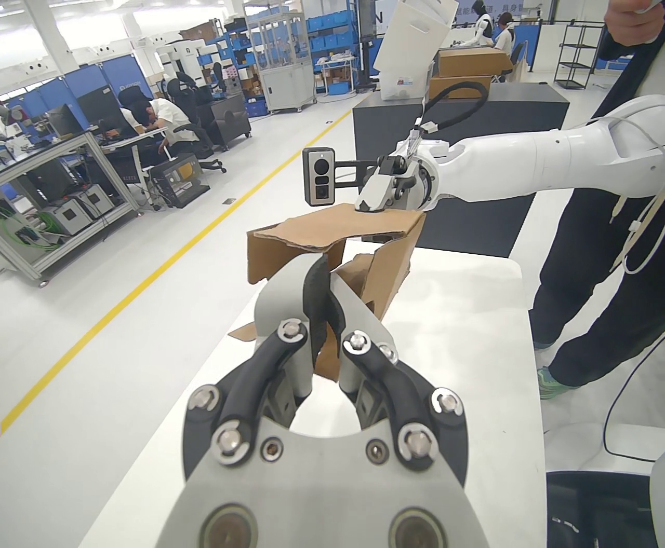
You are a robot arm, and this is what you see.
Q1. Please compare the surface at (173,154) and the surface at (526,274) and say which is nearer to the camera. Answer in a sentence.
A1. From the camera's viewpoint, the closer of the surface at (173,154) and the surface at (526,274) is the surface at (526,274).

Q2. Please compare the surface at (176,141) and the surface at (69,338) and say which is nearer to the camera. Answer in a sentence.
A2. From the camera's viewpoint, the closer of the surface at (176,141) and the surface at (69,338) is the surface at (69,338).

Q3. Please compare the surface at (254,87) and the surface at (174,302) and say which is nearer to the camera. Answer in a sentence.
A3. From the camera's viewpoint, the closer of the surface at (254,87) and the surface at (174,302) is the surface at (174,302).

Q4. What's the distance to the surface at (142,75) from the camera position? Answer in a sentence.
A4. Seen from the camera, the surface at (142,75) lies at a depth of 4.51 m.

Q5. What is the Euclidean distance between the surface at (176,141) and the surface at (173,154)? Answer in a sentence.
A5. The surface at (176,141) and the surface at (173,154) sit about 0.19 m from each other.

